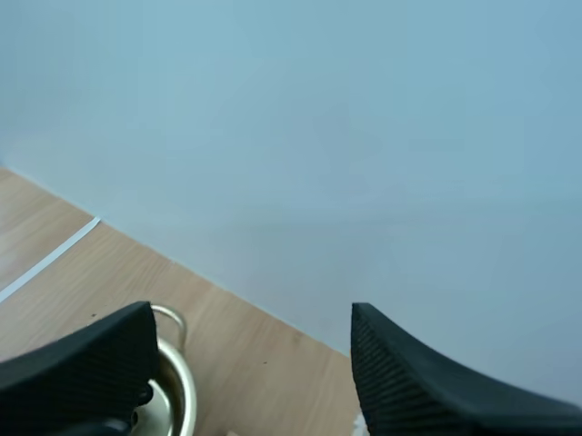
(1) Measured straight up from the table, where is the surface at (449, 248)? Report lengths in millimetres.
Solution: 242
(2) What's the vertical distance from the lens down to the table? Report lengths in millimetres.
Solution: 437
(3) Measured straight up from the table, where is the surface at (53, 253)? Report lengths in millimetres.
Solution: 0
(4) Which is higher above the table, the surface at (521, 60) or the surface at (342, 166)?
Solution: surface at (521, 60)
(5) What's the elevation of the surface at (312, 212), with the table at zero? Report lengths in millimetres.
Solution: 211
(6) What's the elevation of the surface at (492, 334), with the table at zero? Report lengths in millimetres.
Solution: 171
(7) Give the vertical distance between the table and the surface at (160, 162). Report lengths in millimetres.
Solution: 179
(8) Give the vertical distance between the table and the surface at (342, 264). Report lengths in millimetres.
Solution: 164
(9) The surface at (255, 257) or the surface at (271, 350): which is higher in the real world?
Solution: surface at (255, 257)
